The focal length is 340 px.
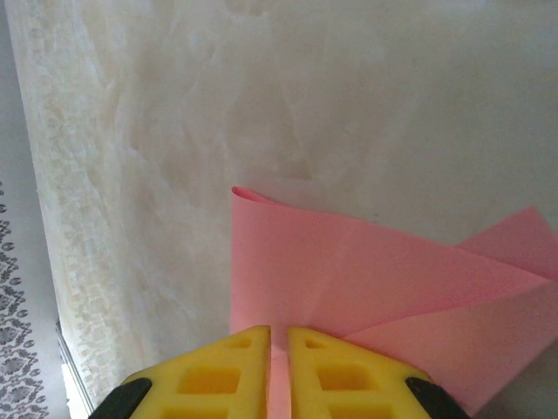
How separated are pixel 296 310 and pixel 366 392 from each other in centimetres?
3.3

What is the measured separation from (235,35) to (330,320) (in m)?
0.080

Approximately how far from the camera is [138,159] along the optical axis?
16.5 cm

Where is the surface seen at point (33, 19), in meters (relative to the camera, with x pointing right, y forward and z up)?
(-0.209, 0.288, 0.164)

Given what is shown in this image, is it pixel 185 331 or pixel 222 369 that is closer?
pixel 222 369

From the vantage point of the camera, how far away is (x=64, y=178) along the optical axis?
305mm

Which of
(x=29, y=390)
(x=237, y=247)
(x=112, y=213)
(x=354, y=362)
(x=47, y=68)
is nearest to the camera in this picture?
(x=354, y=362)

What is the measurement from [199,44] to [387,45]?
0.069m

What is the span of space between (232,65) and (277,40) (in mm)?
20

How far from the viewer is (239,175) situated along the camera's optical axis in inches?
4.15

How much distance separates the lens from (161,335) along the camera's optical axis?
185 millimetres

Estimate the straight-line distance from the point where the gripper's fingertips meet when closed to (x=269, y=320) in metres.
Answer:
0.007

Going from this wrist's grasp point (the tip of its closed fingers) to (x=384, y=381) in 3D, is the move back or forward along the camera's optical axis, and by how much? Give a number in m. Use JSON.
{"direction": "back", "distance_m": 0.030}

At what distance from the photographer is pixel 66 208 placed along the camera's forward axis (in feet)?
1.057

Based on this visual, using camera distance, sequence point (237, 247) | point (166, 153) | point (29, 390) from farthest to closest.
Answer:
point (29, 390)
point (166, 153)
point (237, 247)

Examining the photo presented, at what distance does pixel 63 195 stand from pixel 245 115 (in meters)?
0.302

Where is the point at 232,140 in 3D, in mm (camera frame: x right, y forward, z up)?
(-14, 105, 22)

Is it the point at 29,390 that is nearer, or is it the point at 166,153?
the point at 166,153

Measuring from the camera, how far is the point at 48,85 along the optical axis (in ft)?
0.952

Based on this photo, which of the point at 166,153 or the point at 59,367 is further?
the point at 59,367

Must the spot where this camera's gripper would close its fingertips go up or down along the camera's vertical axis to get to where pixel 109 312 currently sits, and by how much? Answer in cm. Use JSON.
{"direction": "down", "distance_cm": 4.2}

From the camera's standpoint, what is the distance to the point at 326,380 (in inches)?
2.80

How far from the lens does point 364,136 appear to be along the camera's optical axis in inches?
2.76

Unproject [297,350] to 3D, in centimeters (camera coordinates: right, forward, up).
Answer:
(0.4, 7.5, -3.0)

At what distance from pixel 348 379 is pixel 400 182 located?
0.138 feet

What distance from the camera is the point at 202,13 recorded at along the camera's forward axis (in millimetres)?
105

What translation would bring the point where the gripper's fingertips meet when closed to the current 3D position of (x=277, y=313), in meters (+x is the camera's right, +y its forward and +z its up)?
(-0.001, 0.002, 0.007)
